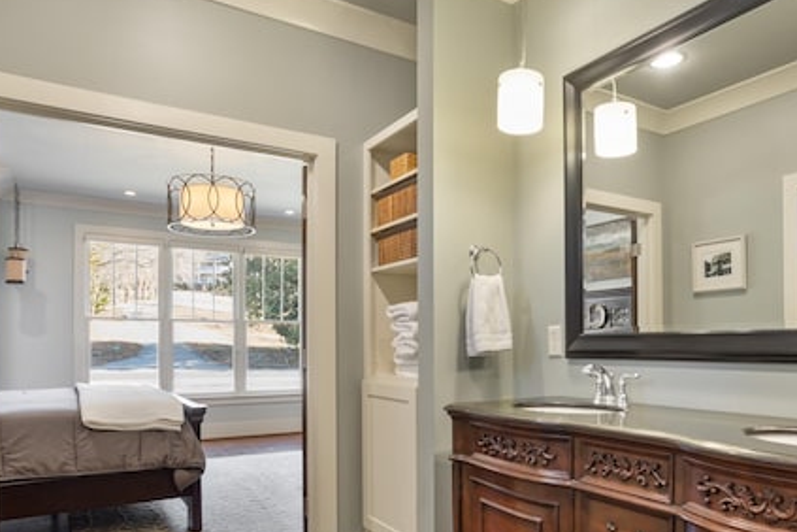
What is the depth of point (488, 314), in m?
2.40
